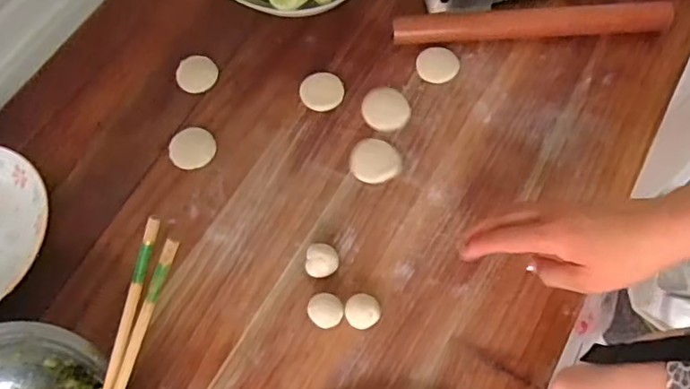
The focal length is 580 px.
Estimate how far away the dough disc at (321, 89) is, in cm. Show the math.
Opposite edges: (298, 91), (344, 91)
True size ≈ 4.8 cm
Size in pixels = 344 - 298 = 46 px
Depth = focal length * true size / size in pixels = 580 * 4.8 / 46 = 60.5 cm
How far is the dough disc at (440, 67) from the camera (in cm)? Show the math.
Opposite edges: (415, 65), (460, 65)
True size ≈ 4.7 cm
Size in pixels = 460 - 415 = 45 px
Depth = focal length * true size / size in pixels = 580 * 4.7 / 45 = 60.6 cm
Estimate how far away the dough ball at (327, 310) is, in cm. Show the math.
Opposite edges: (306, 310), (344, 310)
True size ≈ 3.2 cm
Size in pixels = 344 - 306 = 38 px
Depth = focal length * true size / size in pixels = 580 * 3.2 / 38 = 48.8 cm
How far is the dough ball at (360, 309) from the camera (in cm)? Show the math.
Opposite edges: (344, 311), (381, 311)
True size ≈ 3.1 cm
Size in pixels = 381 - 344 = 37 px
Depth = focal length * true size / size in pixels = 580 * 3.1 / 37 = 48.6 cm
